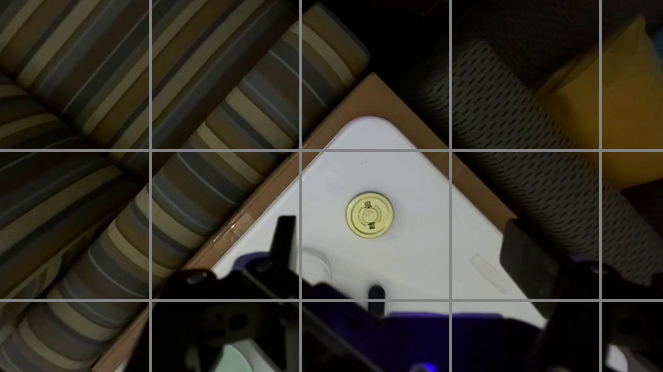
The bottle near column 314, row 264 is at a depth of 539 millimeters.
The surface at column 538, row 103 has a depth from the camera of 582 millimeters.
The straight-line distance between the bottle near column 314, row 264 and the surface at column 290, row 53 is 307 millimeters.
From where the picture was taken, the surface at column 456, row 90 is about 568 millimeters away.
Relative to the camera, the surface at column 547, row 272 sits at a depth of 129 millimeters.
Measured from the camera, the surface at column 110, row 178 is 688 millimeters away.
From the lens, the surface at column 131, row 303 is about 589 millimeters away.
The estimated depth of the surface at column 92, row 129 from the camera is 738 millimeters.
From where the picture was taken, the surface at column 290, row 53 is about 550 millimeters away.
